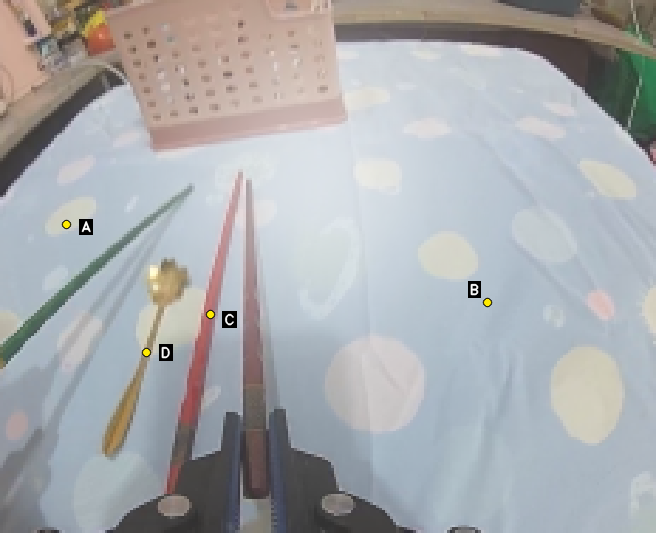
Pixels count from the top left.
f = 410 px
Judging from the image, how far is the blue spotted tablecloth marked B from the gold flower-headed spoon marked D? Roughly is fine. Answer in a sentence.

Taking depth into account, the blue spotted tablecloth marked B and the gold flower-headed spoon marked D are 7 inches apart.

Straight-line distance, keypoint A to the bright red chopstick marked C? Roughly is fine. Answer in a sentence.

The Euclidean distance from keypoint A to the bright red chopstick marked C measures 8 inches.

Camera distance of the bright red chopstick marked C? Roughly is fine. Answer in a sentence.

Relative to the camera, the bright red chopstick marked C sits at a depth of 9 inches.

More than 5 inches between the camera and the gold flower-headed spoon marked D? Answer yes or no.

Yes.

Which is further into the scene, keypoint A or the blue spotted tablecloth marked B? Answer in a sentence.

Seen from the camera, of keypoint A and the blue spotted tablecloth marked B the further one is keypoint A.

